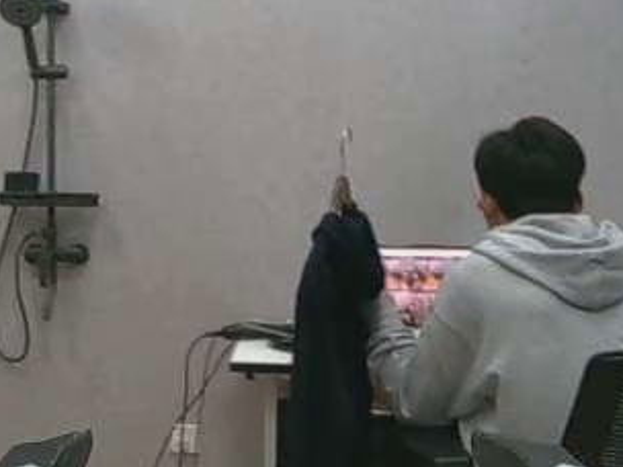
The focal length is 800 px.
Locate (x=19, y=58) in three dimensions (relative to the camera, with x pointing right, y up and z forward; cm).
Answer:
(-86.8, 52.1, 233.7)

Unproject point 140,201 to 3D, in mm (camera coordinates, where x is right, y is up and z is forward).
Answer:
(-510, 93, 2364)

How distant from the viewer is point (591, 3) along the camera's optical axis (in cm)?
235.7

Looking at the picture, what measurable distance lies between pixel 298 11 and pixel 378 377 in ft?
4.123

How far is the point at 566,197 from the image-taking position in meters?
1.453

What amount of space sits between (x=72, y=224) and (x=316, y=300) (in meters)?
1.221

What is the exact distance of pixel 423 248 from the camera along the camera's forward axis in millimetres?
2227

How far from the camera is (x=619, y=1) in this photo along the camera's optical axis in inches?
92.81

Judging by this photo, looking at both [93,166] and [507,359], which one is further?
[93,166]

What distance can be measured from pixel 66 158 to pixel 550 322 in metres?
1.569

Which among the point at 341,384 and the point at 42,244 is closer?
the point at 341,384

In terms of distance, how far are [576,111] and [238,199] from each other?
1.003 m

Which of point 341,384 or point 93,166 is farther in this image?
point 93,166

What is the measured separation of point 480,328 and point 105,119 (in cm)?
143.3

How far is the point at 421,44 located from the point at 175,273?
3.211 feet

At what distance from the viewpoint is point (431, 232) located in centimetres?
238.4

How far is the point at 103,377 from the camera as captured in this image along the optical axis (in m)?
2.387

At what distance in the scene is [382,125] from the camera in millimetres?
2365

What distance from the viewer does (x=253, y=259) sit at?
7.802 feet

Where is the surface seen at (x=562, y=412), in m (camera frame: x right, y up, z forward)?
(0.388, -0.280, 1.270)

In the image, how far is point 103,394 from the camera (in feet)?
7.840
